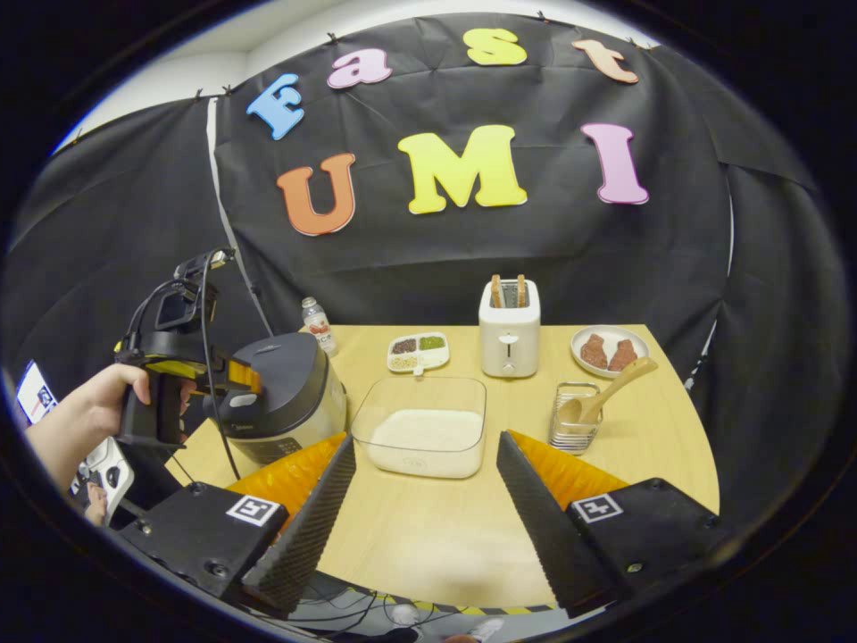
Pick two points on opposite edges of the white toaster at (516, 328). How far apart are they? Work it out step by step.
True span: about 12.3 cm
Edges: (479, 328), (539, 328)
Apparent span = 539 - 479 = 60 px
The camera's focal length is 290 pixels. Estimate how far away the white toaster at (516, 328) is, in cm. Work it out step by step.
Distance from the camera = focal length * true span / apparent span = 290 * 12.3 / 60 = 59.5 cm
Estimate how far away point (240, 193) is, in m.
0.821
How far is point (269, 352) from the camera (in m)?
0.525
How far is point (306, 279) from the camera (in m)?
1.009
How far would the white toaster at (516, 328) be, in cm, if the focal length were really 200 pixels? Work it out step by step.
Distance from the camera = focal length * true span / apparent span = 200 * 12.3 / 60 = 41.0 cm
